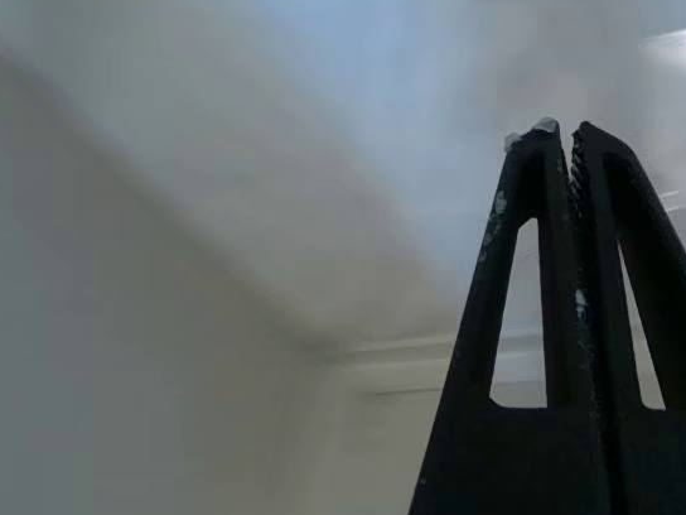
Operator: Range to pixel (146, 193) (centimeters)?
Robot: 42.4 cm.
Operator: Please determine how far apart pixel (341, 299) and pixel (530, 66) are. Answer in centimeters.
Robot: 22.0 cm.
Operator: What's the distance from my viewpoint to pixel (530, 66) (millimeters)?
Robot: 299 mm.
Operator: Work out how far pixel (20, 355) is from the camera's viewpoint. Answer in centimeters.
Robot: 37.3 cm.
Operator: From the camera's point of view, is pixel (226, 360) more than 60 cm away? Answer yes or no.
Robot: No.
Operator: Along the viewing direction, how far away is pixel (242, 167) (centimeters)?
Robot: 38.7 cm.
